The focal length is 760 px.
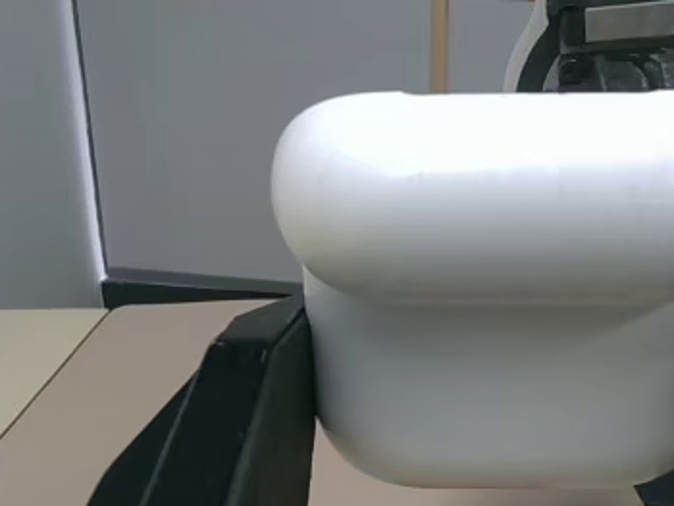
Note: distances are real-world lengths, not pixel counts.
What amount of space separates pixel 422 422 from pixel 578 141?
0.039 m

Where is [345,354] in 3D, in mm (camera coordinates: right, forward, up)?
(1, 90, -12)

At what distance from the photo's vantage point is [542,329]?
84 mm

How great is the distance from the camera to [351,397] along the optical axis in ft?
0.302

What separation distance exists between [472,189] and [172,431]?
0.118ft

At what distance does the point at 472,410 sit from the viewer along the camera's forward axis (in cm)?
8.9

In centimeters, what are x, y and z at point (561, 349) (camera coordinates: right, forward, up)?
(2.6, 8.4, -1.1)

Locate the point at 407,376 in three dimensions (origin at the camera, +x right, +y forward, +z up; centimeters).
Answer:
(0.8, 8.9, -1.5)

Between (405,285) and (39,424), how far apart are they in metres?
0.490

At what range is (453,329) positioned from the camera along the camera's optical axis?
0.281ft

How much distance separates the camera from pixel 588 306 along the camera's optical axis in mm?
82

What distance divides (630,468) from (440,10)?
2.281ft

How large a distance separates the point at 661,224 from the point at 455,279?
0.069 ft

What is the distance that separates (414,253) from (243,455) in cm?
2.5

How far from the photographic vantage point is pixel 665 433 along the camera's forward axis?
0.085m

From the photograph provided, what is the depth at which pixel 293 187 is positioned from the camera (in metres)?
0.080

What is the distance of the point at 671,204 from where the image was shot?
7.0 centimetres

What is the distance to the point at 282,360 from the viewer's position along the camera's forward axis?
0.273ft
